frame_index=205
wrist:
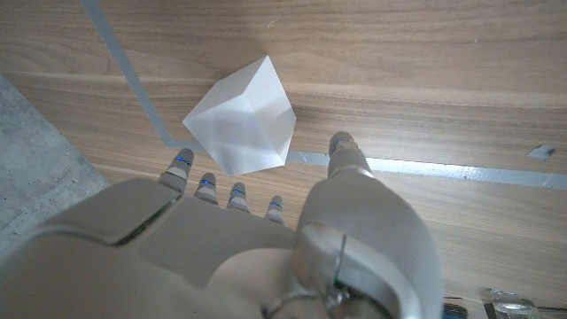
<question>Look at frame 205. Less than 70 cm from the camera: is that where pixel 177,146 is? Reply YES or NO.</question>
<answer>YES</answer>
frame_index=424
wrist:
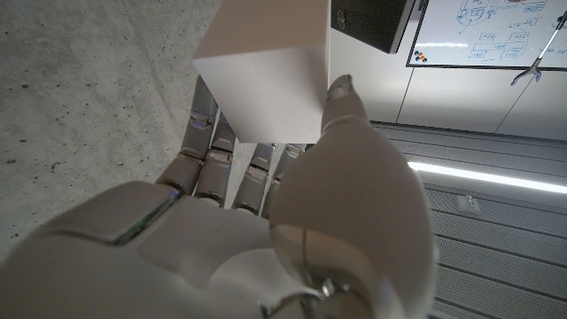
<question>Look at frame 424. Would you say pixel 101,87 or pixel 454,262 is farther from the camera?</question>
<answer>pixel 454,262</answer>
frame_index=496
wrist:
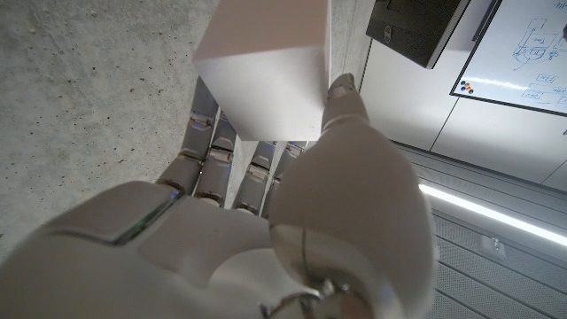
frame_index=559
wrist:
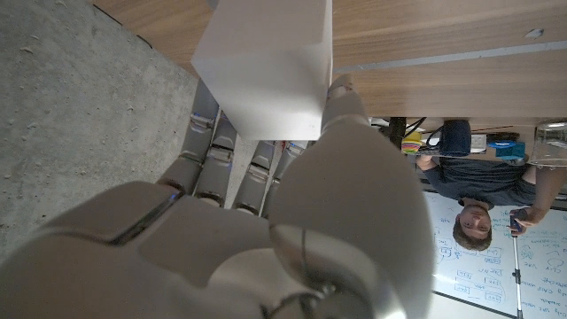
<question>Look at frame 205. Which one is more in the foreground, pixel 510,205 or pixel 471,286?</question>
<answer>pixel 510,205</answer>
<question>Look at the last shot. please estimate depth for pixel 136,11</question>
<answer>33.0 cm</answer>
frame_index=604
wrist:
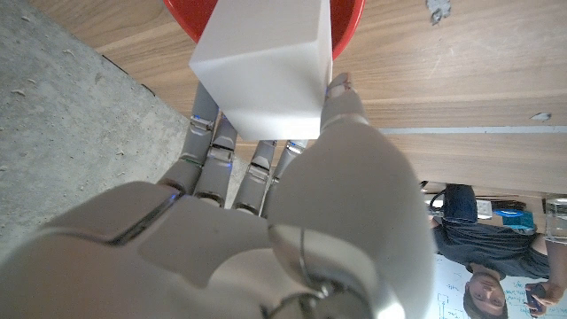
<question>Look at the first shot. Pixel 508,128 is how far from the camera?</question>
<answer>17.1 cm</answer>
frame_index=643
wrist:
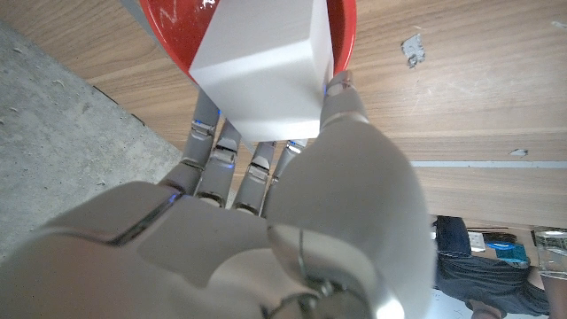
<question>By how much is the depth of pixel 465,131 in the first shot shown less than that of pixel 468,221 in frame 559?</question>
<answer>106.6 cm</answer>
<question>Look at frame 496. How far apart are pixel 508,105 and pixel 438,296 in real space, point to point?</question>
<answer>141.0 cm</answer>
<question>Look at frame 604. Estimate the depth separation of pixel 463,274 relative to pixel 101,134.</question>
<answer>116.9 cm</answer>
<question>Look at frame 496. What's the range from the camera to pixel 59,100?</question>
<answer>31.0 cm</answer>
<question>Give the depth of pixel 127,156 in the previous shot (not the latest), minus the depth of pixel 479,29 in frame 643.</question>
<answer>22.3 cm</answer>
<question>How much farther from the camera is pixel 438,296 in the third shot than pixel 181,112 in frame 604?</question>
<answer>66.8 cm</answer>
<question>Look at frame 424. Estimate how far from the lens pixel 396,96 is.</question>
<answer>204.8 cm</answer>
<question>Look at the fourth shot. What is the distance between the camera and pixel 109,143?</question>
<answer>37.3 cm</answer>
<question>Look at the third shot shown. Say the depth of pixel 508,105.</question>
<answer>147.9 cm</answer>
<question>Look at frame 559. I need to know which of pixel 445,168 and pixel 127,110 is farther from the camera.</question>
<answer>pixel 445,168</answer>
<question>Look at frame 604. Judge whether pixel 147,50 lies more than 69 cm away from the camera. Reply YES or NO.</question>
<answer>NO</answer>
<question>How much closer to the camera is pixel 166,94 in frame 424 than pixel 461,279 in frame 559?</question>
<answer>110.2 cm</answer>
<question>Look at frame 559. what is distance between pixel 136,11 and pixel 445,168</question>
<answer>182.2 cm</answer>
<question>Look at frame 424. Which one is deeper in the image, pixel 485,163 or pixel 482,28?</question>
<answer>pixel 485,163</answer>
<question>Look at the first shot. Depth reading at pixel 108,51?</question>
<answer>21.1 cm</answer>
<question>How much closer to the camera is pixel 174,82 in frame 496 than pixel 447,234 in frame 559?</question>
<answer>117.0 cm</answer>
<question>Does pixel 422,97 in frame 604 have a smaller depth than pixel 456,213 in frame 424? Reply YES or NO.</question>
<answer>YES</answer>
